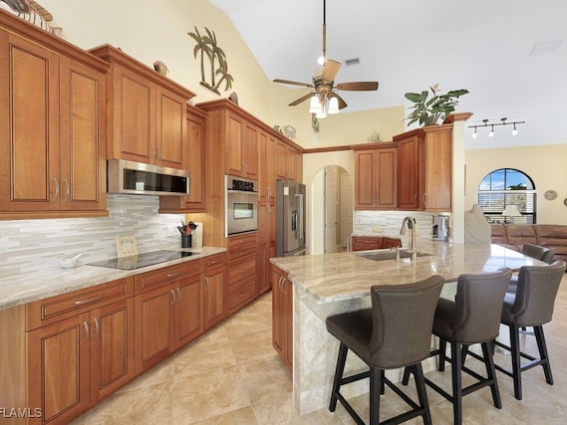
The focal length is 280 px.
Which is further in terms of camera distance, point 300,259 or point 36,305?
point 300,259

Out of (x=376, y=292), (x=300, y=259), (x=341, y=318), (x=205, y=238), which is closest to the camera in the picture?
(x=376, y=292)

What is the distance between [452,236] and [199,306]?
10.5 feet

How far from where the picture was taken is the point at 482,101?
5218mm

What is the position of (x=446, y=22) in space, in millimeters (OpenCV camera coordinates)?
(2169, -2522, 3577)

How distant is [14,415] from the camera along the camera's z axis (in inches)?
60.4

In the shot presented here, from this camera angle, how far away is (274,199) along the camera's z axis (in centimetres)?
434

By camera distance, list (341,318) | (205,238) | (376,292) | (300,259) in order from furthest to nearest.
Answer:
(205,238) → (300,259) → (341,318) → (376,292)

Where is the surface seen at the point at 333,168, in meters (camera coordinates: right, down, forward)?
(1.35, -1.18, 7.34)

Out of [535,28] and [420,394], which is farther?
[535,28]

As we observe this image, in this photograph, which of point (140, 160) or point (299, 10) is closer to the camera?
point (140, 160)

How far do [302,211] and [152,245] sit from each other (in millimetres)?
2803

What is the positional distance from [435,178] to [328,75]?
2.07m

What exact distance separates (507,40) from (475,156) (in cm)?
454

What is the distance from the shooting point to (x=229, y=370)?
2.31 metres

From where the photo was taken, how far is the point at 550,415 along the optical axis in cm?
175

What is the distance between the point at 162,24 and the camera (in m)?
2.99

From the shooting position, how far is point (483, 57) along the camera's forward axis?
4134 millimetres

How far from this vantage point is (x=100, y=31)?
235 centimetres

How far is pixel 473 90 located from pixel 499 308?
4.80 m

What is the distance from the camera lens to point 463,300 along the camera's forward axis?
1.58m

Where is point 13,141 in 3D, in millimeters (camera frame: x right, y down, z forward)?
(-1528, -401, 1608)

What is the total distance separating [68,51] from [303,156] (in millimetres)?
4221
